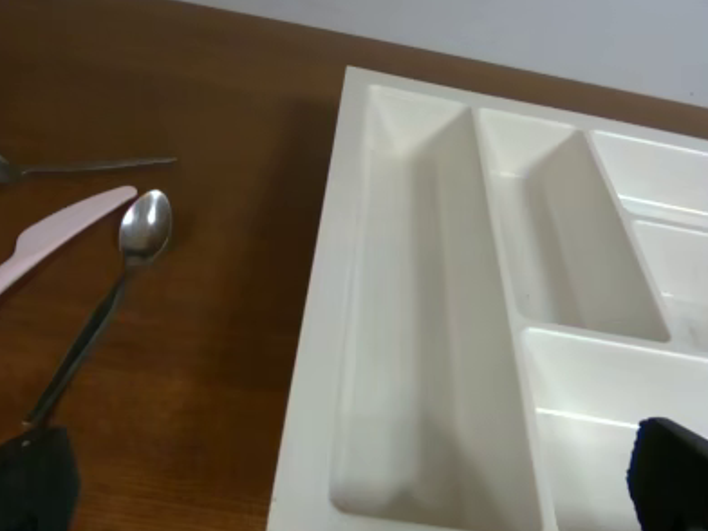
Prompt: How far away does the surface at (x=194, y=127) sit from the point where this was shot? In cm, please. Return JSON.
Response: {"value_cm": 41.1}

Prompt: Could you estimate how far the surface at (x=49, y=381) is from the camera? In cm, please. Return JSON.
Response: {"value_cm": 25.2}

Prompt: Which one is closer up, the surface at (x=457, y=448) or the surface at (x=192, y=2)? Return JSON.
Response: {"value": "surface at (x=457, y=448)"}

